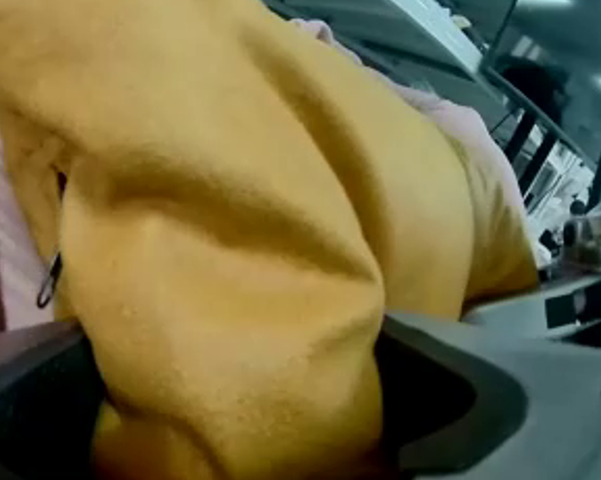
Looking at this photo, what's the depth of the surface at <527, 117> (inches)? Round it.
36in

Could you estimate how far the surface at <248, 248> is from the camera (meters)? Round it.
0.08m

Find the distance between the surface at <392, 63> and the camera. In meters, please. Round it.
1.26m

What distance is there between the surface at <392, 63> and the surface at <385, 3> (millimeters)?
953mm

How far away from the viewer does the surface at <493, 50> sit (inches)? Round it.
23in

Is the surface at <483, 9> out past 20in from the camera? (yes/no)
yes

